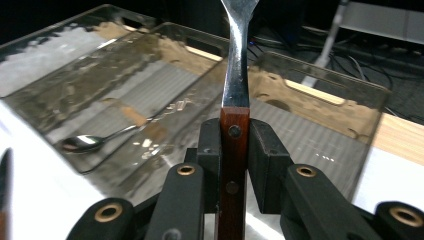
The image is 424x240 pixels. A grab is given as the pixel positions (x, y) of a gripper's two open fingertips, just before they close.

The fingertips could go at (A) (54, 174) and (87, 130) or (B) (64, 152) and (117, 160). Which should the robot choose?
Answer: A

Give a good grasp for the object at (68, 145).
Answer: [[61, 179], [87, 129]]

